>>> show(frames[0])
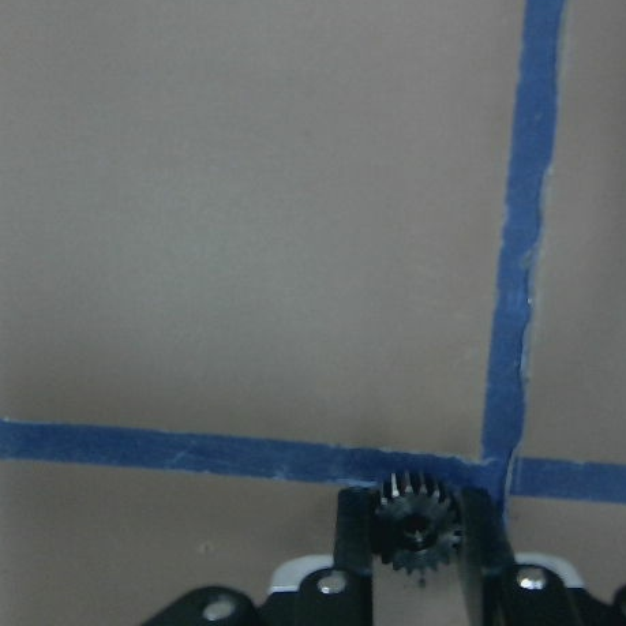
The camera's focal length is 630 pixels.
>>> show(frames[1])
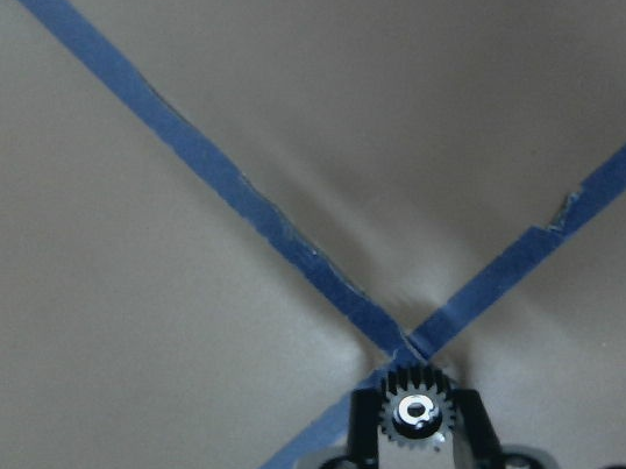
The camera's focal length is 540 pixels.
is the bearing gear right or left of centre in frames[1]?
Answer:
right
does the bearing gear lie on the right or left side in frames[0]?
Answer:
right
